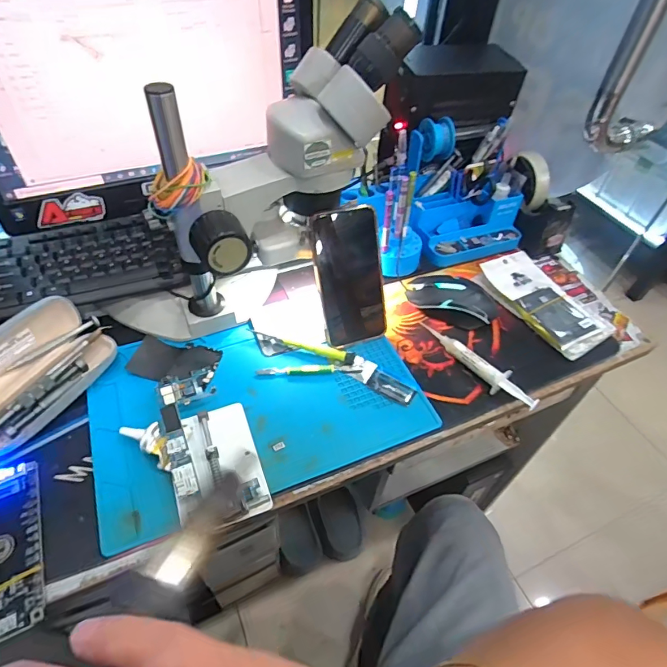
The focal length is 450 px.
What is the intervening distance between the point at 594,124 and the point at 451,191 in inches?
7.52

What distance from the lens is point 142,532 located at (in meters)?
0.392

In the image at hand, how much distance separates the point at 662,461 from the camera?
1.227 m

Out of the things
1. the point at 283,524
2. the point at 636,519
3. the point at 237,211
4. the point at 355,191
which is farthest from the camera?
the point at 636,519

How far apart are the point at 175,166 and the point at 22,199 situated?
0.681 feet

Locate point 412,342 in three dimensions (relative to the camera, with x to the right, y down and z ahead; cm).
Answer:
(9.9, 1.1, 55.4)

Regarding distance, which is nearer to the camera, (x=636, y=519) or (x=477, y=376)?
(x=477, y=376)

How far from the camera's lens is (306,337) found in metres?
0.530

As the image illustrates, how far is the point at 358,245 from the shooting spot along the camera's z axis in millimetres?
509

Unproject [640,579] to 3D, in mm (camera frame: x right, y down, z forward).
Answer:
(788, 631, 1148)

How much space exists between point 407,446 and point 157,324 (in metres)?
0.322

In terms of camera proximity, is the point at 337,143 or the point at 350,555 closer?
the point at 337,143

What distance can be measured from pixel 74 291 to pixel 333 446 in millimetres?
337

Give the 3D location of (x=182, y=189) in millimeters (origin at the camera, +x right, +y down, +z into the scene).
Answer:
(-136, -130, 402)

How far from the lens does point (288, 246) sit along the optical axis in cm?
49.2

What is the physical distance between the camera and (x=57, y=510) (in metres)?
0.396

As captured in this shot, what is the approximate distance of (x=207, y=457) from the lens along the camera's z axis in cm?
43.1

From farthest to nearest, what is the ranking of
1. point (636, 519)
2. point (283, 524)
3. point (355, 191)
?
point (636, 519) → point (283, 524) → point (355, 191)

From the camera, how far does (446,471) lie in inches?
30.76

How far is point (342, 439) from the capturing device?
46.1 centimetres

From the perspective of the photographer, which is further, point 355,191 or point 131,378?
point 355,191

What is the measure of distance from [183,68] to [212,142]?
80mm

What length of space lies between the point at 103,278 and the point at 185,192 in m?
0.194
